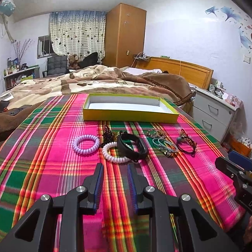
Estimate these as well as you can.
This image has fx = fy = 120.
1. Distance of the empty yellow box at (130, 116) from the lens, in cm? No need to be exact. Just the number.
32
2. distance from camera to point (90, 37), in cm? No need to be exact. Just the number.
210
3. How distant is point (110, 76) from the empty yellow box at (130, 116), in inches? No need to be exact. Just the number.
46
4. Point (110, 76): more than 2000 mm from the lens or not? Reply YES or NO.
NO.
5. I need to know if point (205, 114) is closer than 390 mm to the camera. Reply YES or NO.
NO.
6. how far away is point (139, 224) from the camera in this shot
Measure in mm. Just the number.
106
